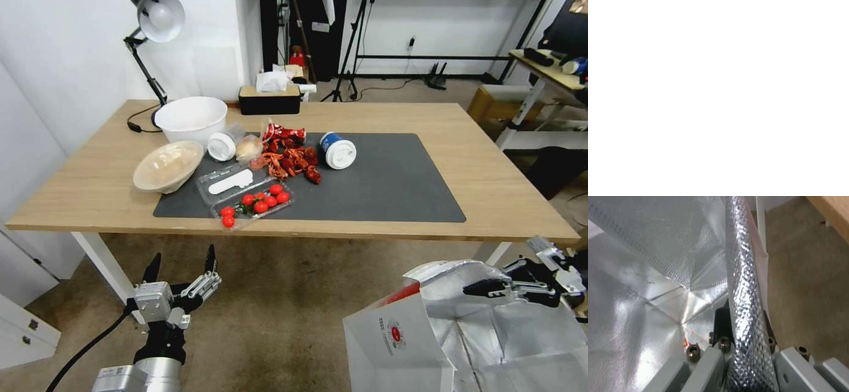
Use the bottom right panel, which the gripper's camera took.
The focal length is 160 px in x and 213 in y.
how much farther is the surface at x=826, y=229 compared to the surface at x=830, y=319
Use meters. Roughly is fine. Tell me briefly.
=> My estimate is 0.30 m.
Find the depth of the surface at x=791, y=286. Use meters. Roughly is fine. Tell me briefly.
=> Depth: 1.00 m.
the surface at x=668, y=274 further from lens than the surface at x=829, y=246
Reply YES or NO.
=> NO
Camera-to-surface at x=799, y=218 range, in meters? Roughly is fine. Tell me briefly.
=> Close to 1.27 m.
